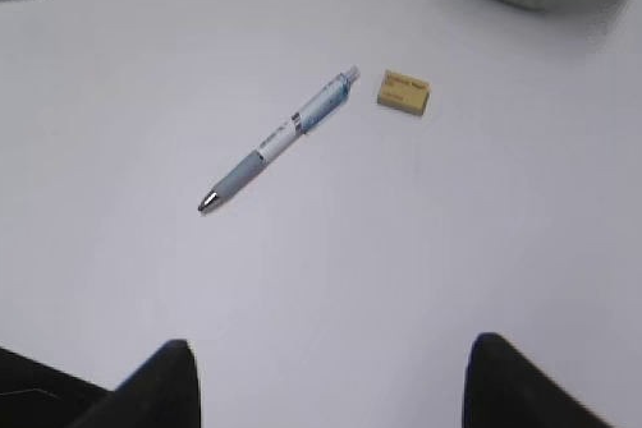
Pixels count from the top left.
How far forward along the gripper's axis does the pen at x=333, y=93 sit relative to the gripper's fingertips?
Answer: 33.2 cm from the fingertips.
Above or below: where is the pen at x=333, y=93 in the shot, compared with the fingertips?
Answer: In the shot, the pen at x=333, y=93 is above the fingertips.
